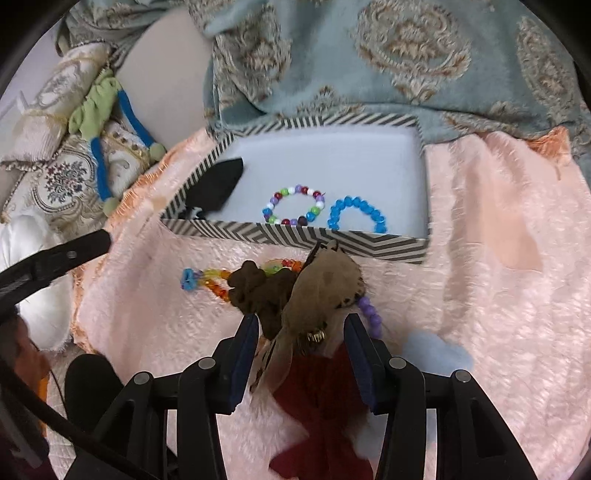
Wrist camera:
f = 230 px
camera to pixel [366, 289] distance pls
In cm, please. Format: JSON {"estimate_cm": 17.6}
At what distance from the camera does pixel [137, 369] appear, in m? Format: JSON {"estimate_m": 0.191}
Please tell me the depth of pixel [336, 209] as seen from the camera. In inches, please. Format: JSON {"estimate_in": 8.9}
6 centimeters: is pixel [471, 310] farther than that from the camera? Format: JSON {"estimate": true}
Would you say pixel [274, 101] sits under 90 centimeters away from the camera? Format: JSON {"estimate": true}
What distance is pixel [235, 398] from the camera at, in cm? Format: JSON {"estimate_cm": 6.8}
